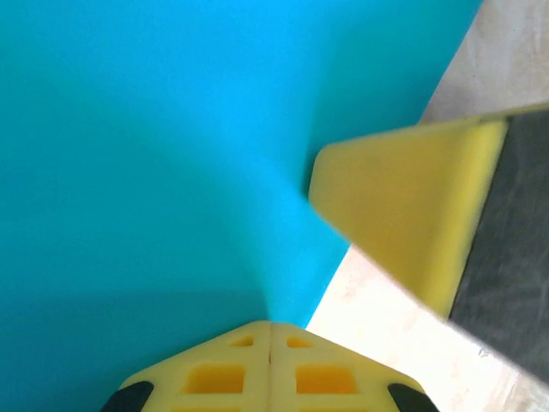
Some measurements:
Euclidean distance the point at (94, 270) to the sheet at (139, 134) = 26 millimetres
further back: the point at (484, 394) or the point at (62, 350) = the point at (484, 394)
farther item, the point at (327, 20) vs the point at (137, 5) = the point at (327, 20)
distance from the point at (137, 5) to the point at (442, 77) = 95 millimetres
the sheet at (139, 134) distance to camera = 68 millimetres
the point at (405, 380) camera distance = 65 millimetres
